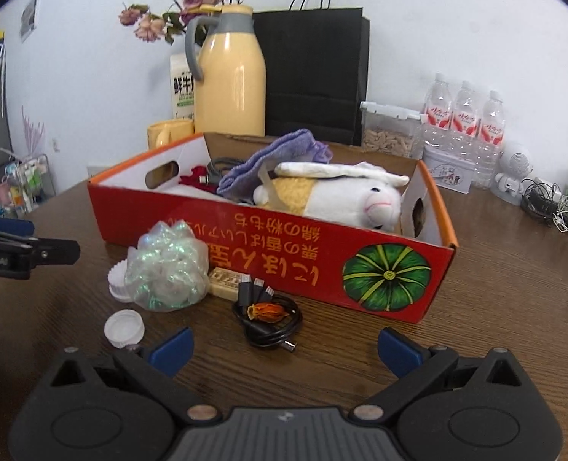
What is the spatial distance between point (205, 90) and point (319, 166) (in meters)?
0.357

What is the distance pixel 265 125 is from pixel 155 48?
1.813 feet

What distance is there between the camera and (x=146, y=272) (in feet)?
0.552

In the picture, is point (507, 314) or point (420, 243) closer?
point (420, 243)

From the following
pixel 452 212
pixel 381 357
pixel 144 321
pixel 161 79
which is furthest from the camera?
pixel 161 79

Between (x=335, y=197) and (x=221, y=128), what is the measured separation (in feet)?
1.172

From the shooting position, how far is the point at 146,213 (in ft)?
0.729

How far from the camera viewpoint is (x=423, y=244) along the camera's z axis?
0.157m

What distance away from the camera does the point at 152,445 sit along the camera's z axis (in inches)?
1.49

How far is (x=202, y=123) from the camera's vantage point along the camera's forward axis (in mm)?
492

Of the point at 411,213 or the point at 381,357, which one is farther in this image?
the point at 411,213

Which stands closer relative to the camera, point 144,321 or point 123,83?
point 144,321

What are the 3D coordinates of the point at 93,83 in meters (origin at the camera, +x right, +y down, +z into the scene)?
(-0.804, -0.661, 0.888)

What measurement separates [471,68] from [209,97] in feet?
1.821

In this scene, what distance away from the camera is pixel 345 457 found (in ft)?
0.126

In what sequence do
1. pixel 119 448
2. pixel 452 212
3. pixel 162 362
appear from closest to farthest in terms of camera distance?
pixel 119 448
pixel 162 362
pixel 452 212

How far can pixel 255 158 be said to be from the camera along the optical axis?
22.7 cm

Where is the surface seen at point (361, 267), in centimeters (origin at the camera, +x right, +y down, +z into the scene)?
(5.1, 2.3, 18.0)

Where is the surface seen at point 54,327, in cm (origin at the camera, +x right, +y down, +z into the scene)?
(-19.1, 7.3, 16.6)

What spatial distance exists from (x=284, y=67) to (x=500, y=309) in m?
0.572

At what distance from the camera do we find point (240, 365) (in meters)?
0.159

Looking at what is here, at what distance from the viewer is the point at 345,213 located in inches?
8.08

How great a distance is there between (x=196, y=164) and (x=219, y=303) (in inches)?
10.73
